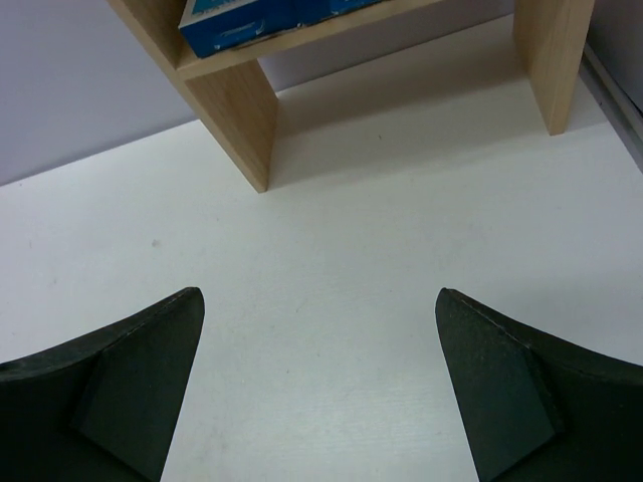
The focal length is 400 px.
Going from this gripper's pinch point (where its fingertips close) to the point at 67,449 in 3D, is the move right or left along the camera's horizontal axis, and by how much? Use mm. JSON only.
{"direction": "left", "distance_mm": 43}

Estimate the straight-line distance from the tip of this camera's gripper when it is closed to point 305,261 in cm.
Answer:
34.1

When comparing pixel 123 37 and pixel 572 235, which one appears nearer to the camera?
pixel 572 235

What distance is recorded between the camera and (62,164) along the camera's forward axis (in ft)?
2.656

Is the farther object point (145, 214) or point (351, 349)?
point (145, 214)

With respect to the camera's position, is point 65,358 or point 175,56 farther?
point 175,56

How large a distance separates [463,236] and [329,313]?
172 millimetres

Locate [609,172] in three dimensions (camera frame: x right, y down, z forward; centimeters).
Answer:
(30.9, -7.2, 41.7)

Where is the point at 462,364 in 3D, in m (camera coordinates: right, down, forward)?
(0.043, 0.037, 0.119)

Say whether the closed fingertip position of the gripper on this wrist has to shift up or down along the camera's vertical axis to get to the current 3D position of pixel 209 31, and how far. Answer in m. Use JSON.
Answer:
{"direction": "up", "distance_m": 0.211}

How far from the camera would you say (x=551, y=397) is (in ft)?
0.238

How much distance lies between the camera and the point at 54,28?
22.54 inches

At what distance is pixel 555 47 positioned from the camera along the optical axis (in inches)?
15.92

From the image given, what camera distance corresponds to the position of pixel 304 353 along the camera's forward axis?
43.2 centimetres

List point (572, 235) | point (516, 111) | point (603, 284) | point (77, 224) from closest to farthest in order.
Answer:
point (603, 284) < point (572, 235) < point (516, 111) < point (77, 224)

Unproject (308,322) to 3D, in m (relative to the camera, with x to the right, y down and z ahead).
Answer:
(-0.012, 0.094, 0.448)

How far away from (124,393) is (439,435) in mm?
333

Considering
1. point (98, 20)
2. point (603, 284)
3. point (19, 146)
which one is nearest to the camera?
point (603, 284)

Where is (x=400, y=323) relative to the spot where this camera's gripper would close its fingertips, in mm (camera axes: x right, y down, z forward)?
(87, 69, 263)

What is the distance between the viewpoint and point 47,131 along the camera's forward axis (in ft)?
2.408

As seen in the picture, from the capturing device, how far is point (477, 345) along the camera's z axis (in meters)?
0.106

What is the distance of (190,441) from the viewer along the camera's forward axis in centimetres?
42.6

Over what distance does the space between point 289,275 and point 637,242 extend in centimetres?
36.2

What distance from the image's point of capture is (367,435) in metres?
0.371

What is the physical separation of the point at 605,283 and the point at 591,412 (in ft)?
1.244

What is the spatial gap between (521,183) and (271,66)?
0.430 metres

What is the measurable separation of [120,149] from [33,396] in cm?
80.0
